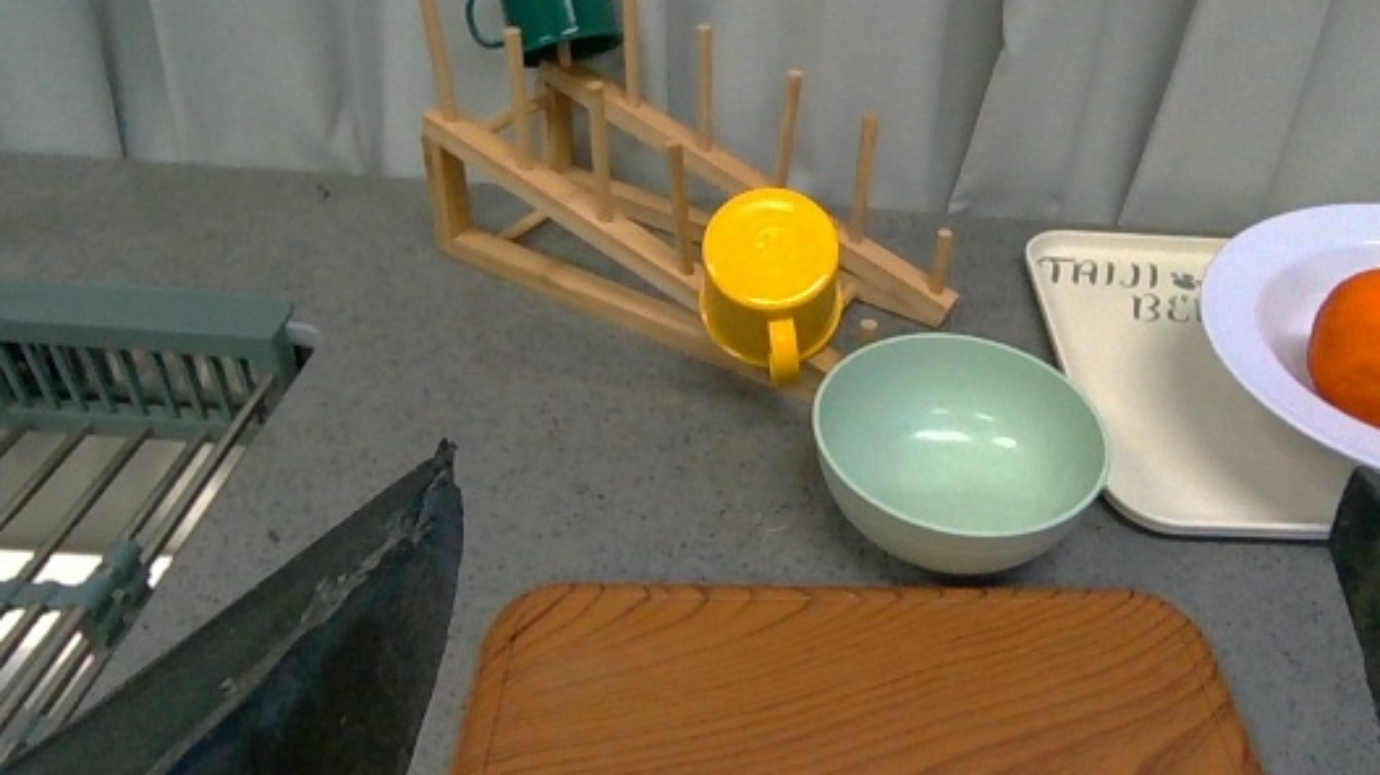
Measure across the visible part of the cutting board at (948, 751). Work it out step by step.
Actual size ≈ 30.4 cm
Edges: (456, 751), (1252, 751)
Size in the image = 1252 − 456 = 796 px
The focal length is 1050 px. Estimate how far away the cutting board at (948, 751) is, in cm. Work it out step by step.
Depth = focal length × actual size ÷ size in the image = 1050 × 30.4 ÷ 796 = 40.1 cm
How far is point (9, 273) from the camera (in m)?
0.65
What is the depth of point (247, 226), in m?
0.70
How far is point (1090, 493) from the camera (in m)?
0.45
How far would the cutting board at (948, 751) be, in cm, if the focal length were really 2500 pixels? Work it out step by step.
Depth = focal length × actual size ÷ size in the image = 2500 × 30.4 ÷ 796 = 95.5 cm
